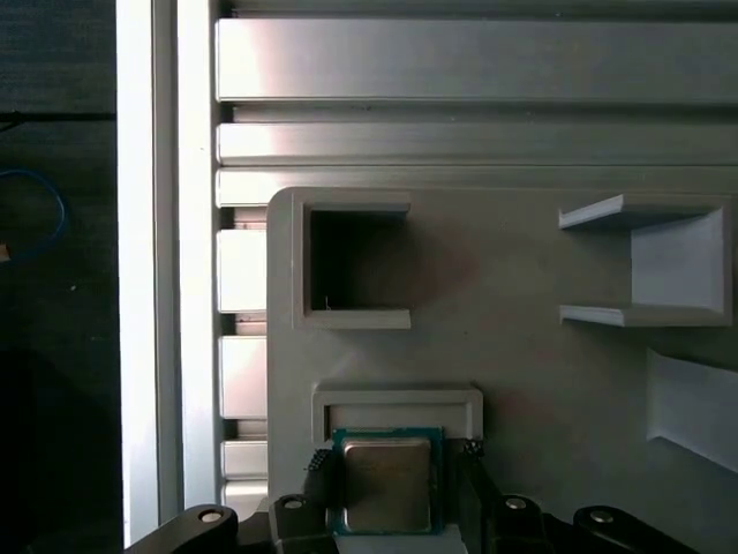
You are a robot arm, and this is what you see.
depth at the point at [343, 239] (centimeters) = 16.6
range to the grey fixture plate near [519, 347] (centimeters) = 16.8
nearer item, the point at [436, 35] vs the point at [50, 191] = point at [436, 35]
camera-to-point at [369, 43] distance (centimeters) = 17.3
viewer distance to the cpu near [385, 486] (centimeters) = 15.3
